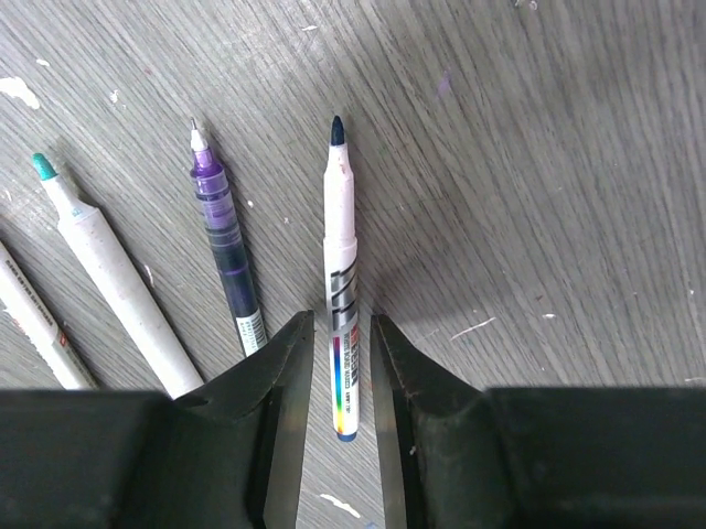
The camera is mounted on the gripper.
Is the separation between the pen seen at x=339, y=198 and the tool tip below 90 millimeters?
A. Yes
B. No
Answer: A. Yes
